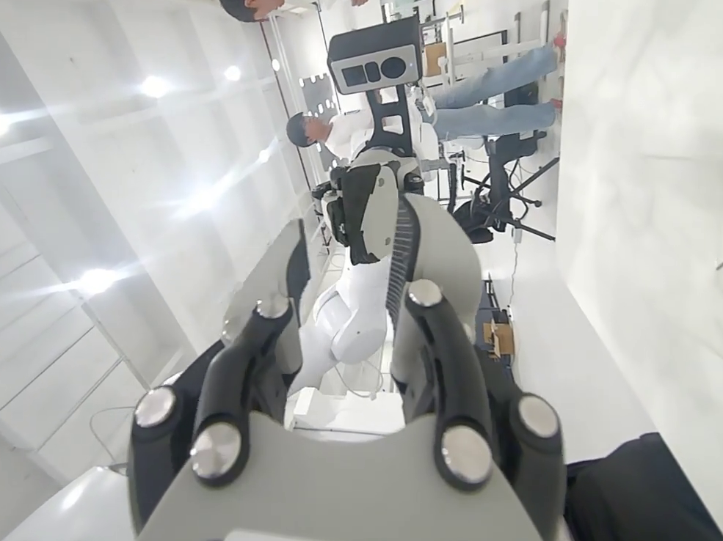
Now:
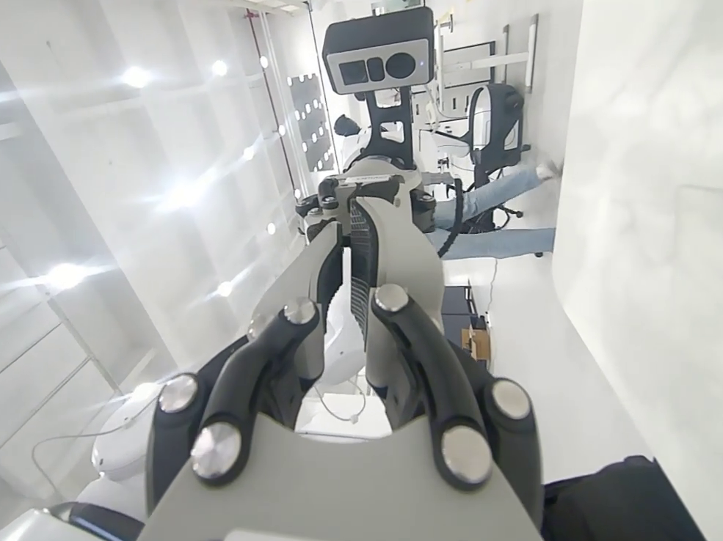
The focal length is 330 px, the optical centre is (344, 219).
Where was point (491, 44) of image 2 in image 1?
[503, 33]
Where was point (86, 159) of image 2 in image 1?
[112, 168]
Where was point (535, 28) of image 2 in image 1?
[547, 14]
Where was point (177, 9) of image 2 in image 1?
[190, 19]
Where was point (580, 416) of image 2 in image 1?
[607, 406]
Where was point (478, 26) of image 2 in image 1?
[489, 14]
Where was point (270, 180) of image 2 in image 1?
[286, 181]
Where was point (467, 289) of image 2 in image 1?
[488, 283]
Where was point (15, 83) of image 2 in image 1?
[44, 100]
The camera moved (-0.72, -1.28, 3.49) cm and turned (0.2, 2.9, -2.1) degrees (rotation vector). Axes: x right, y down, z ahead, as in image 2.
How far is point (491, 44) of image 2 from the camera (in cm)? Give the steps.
Same point in image 1: (503, 33)
Lens distortion: small
Corrected for the turn = (503, 33) rotated by (-0.2, -2.9, 2.1) degrees = (489, 44)
Disparity in x = 489 − 491 = -2 px, too small to triangulate
Depth by eye ≈ 311.9 cm
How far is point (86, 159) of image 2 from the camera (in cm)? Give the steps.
Same point in image 1: (112, 168)
Lens distortion: small
Corrected for the turn = (112, 168) rotated by (-0.2, -2.9, 2.1) degrees = (88, 158)
Disparity in x = 88 − 86 = 2 px, too small to triangulate
Depth by eye ≈ 392.3 cm
